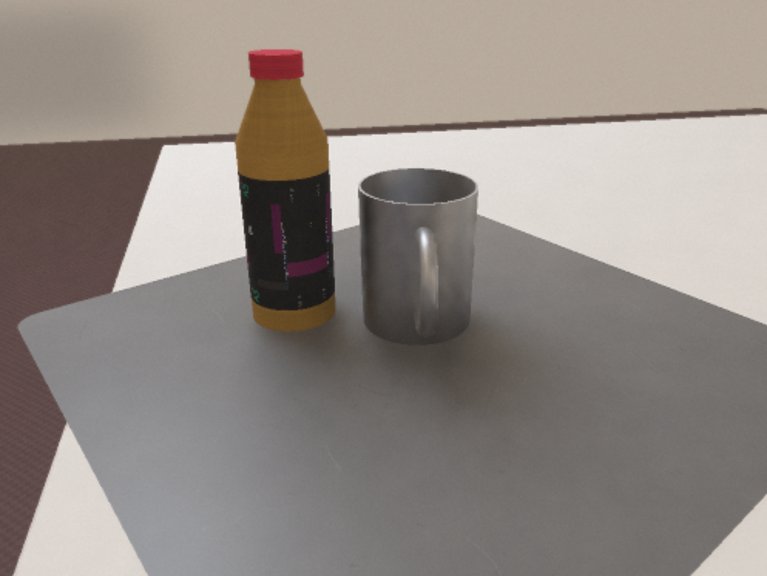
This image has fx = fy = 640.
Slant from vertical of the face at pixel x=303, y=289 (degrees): 0 deg
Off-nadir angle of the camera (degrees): 63 deg
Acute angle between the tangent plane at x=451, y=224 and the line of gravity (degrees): 1 deg
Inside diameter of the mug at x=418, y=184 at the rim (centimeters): 6.9 centimeters
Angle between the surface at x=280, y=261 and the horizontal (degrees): 90 deg
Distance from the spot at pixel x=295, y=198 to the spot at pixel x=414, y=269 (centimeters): 8.0 centimeters
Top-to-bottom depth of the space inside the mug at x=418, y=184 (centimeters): 8.8 centimeters
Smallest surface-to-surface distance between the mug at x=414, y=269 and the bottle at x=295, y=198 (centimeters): 1.8 centimeters
